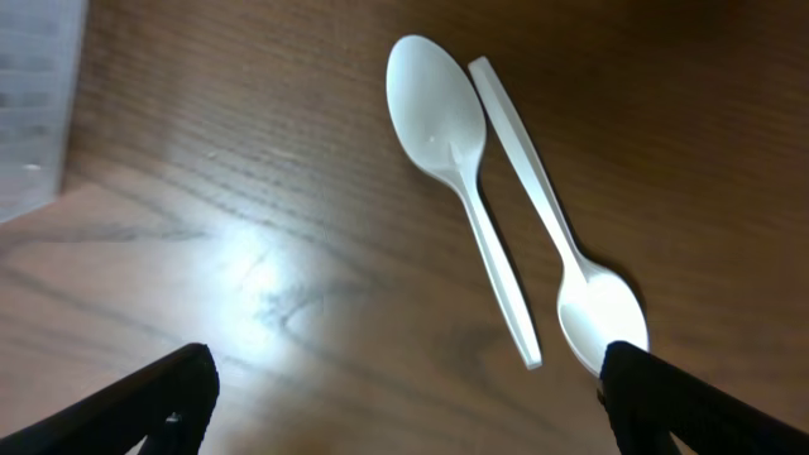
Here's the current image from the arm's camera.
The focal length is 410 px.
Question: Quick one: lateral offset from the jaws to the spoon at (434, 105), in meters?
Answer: 0.014 m right, roughly.

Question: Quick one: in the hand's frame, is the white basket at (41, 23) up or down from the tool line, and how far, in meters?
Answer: It's 0.077 m up in the gripper's frame.

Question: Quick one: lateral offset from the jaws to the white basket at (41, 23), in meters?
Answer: 0.146 m left, roughly.

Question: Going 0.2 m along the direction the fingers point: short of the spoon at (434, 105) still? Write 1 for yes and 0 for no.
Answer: 0

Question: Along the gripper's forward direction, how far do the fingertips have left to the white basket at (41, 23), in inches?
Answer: About 4.4 in along the axis.

